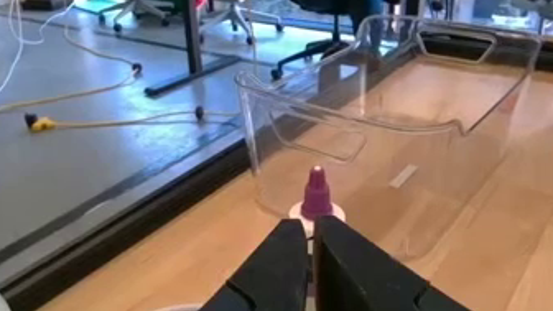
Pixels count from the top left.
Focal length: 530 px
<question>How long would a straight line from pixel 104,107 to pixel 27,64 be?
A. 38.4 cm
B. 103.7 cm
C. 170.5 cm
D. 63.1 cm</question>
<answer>B.</answer>
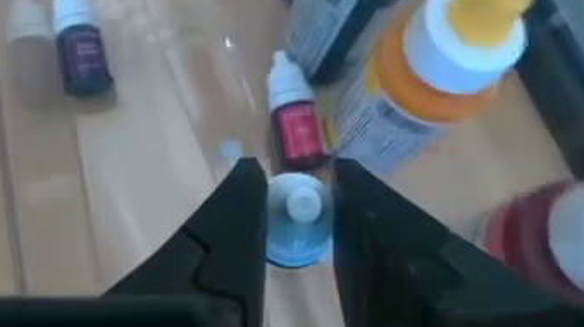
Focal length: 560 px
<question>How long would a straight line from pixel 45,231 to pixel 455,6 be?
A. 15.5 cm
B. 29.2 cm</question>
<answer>A.</answer>
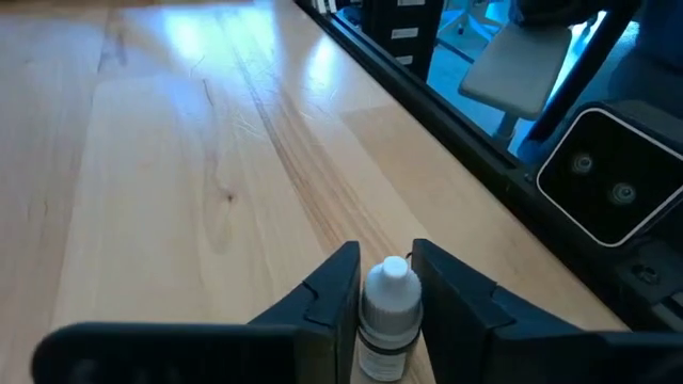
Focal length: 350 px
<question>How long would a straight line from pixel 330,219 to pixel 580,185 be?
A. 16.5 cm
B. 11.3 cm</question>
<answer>B.</answer>
